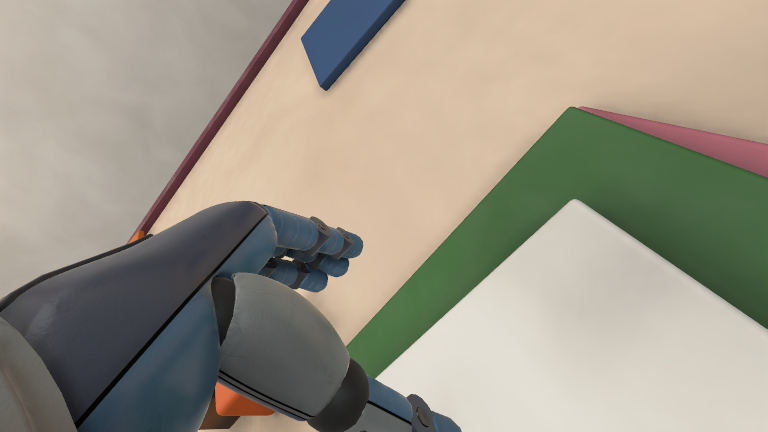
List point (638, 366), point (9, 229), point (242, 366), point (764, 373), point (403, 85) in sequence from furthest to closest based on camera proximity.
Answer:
1. point (9, 229)
2. point (403, 85)
3. point (638, 366)
4. point (764, 373)
5. point (242, 366)

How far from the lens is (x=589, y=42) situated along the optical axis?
1.004 ft

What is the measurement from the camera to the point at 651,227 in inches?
7.51

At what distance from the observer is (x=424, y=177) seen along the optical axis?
378 millimetres

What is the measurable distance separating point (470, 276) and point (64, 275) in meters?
0.23

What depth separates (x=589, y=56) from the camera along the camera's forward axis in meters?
0.30

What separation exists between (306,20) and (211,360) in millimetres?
1067

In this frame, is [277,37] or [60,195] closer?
[277,37]

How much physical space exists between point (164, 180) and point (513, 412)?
8.333ft

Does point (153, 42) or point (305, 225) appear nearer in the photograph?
point (305, 225)

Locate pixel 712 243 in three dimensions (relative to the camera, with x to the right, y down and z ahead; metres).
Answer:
(0.169, 0.014, 0.171)

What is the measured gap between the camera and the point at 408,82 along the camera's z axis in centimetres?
47.6

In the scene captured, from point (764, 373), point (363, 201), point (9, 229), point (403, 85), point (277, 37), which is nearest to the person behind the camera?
point (764, 373)

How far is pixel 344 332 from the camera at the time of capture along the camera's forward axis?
364 millimetres

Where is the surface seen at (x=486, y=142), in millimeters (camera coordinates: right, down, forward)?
(105, -75, 339)

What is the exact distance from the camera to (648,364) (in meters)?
0.15

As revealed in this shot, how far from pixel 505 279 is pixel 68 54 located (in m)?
2.37

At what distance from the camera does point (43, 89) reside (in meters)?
1.70

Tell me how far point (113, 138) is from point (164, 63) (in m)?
0.54

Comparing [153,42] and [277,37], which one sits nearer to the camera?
[277,37]

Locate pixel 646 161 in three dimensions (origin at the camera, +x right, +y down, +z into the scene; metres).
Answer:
(0.163, -0.034, 0.206)

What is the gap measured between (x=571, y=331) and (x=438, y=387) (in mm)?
86

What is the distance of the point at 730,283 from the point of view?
16.1cm
